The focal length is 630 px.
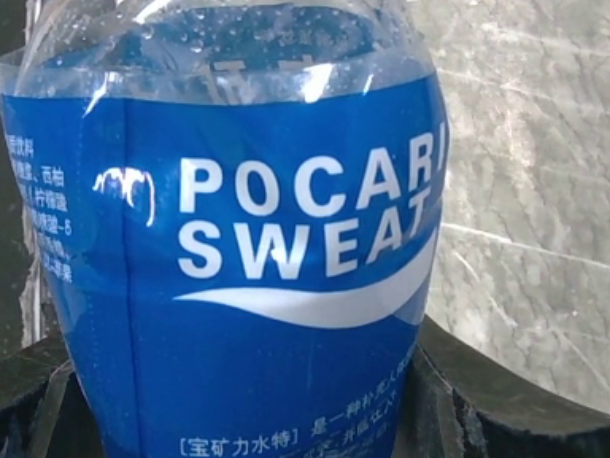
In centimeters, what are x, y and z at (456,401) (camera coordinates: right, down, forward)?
(1.8, 2.1, 7.7)

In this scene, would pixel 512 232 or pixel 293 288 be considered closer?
pixel 293 288

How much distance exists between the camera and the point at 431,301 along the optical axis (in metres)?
0.316

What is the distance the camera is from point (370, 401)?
81 millimetres

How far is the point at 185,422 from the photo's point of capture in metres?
0.071

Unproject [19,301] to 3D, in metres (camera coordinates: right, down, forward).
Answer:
(-0.166, 0.042, 0.358)

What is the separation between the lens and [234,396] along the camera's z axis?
69 millimetres

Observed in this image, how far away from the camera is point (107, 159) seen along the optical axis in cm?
6.5

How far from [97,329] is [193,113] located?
28 millimetres

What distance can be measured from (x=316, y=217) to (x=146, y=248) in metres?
0.018

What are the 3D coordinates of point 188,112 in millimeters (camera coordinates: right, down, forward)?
(-12, -12, 63)

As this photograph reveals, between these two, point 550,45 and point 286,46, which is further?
point 550,45

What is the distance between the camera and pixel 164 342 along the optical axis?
6.8cm

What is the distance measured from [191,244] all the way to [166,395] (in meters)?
0.018

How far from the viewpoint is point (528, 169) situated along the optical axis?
1.030 ft

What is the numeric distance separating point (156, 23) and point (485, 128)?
0.908 feet

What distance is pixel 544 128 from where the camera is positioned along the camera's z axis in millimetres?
315

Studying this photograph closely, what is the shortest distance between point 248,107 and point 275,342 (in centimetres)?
2.5

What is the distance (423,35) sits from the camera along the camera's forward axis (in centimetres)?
33.3

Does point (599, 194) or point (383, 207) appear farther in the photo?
point (599, 194)
